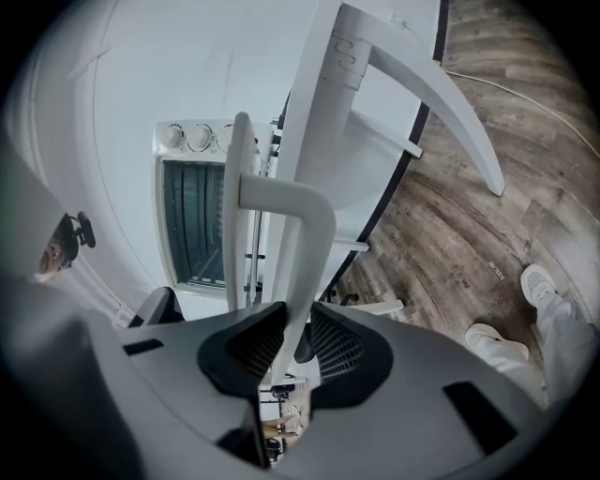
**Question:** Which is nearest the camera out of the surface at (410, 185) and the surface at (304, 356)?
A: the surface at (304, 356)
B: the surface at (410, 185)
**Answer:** B

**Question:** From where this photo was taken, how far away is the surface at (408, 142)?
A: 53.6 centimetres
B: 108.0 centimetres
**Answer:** A

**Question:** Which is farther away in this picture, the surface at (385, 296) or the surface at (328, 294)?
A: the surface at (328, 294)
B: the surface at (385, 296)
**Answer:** A

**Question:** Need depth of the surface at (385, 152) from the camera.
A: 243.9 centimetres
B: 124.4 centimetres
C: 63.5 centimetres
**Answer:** C

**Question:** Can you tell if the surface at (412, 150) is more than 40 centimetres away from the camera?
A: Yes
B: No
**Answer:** A

